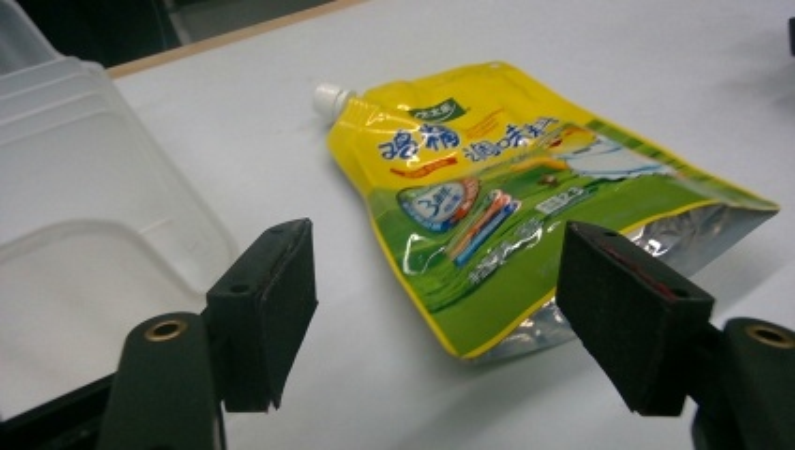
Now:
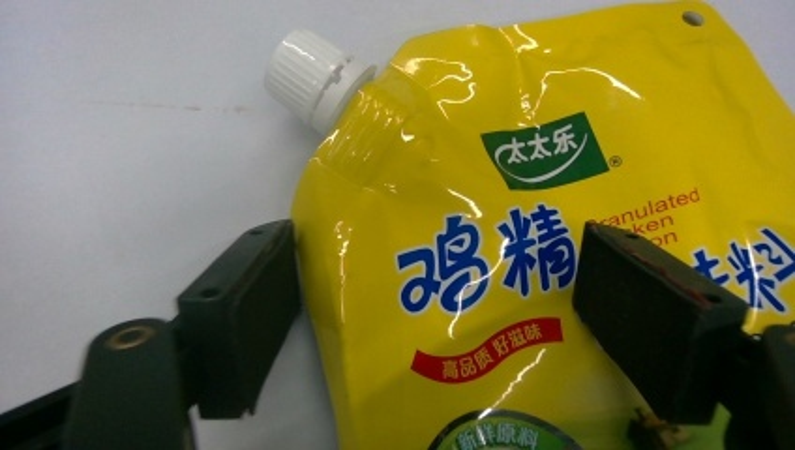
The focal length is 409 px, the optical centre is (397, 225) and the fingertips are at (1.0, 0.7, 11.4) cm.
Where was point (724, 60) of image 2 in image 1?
[510, 74]
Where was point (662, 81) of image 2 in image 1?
[483, 83]
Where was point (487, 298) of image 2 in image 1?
[419, 153]
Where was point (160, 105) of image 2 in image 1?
[263, 133]
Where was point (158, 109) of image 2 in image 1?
[262, 134]
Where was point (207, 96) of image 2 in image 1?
[285, 126]
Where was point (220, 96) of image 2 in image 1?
[291, 126]
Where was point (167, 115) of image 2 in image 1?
[267, 135]
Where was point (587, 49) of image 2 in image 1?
[448, 80]
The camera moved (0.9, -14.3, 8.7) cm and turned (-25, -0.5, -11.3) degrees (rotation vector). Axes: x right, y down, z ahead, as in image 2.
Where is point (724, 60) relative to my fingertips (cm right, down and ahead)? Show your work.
Match in image 1: (510, 74)
Lens distortion: small
With the camera's turn undone = (510, 74) rotated by (25, 0.5, 11.3) degrees = (607, -148)
Parallax in y = -148 − 60 = -208 px
Pixels from centre = -148 − 225 = -373 px
Depth = (focal length × move down − pixels from centre × move ahead) ÷ parallax = (409 × (-14.3) − (-373) × 8.7) ÷ (-208) = (-5848.7 − (-3245.1)) ÷ (-208) = -2603.6 ÷ (-208) = 12.5 cm
Right of the camera = (x − centre x) × depth ÷ focal length = (724 − 397) × 12.5 ÷ 409 = 10.0 cm
Down from the camera = (y − centre y) × depth ÷ focal length = (60 − 225) × 12.5 ÷ 409 = -5.0 cm
From the fingertips = (right, down, depth) − fingertips = (10.0, -5.0, 12.5) − (1.0, 0.7, 11.4) = (9.0, -5.7, 1.1) cm
Would the fingertips close on that exact spot? no
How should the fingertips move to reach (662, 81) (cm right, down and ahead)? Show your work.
Match in image 1: (483, 83)
Lens distortion: small
With the camera's turn undone = (483, 83) rotated by (25, 0.5, 11.3) degrees = (569, -141)
Parallax in y = -141 − 81 = -222 px
Pixels from centre = -141 − 225 = -366 px
Depth = (focal length × move down − pixels from centre × move ahead) ÷ parallax = (409 × (-14.3) − (-366) × 8.7) ÷ (-222) = (-5848.7 − (-3184.2)) ÷ (-222) = -2664.5 ÷ (-222) = 12.0 cm
Right of the camera = (x − centre x) × depth ÷ focal length = (662 − 397) × 12.0 ÷ 409 = 7.8 cm
Down from the camera = (y − centre y) × depth ÷ focal length = (81 − 225) × 12.0 ÷ 409 = -4.2 cm
From the fingertips = (right, down, depth) − fingertips = (7.8, -4.2, 12.0) − (1.0, 0.7, 11.4) = (6.8, -4.9, 0.6) cm
Would the fingertips close on that exact spot? no
